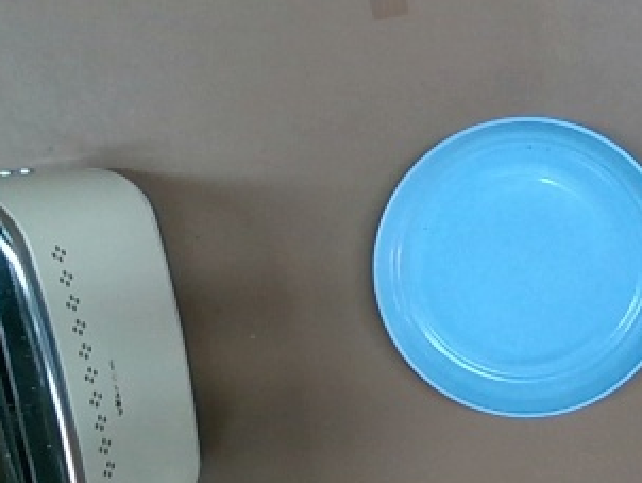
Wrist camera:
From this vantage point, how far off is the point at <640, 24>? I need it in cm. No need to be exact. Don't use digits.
fifty-one centimetres
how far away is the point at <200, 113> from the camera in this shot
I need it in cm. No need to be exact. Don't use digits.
fifty-eight centimetres
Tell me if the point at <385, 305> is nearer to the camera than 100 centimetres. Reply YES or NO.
YES
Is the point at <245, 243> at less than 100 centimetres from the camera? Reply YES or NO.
YES
